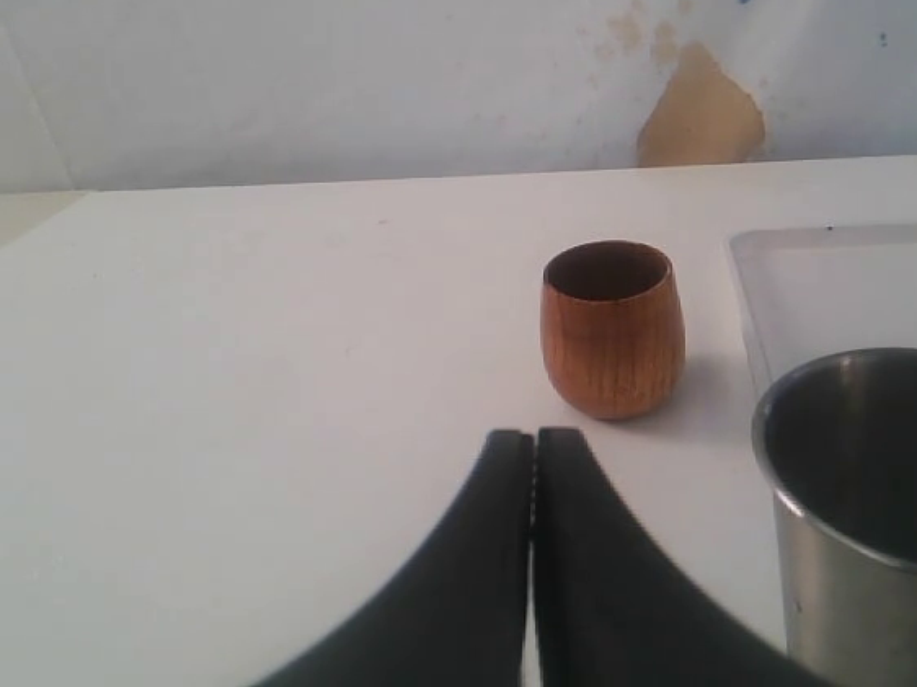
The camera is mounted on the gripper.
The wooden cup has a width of 7.1 cm.
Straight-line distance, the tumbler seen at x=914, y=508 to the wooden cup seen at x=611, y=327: 14.7 cm.
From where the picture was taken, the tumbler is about 28.1 cm away.
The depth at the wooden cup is 38.2 cm.
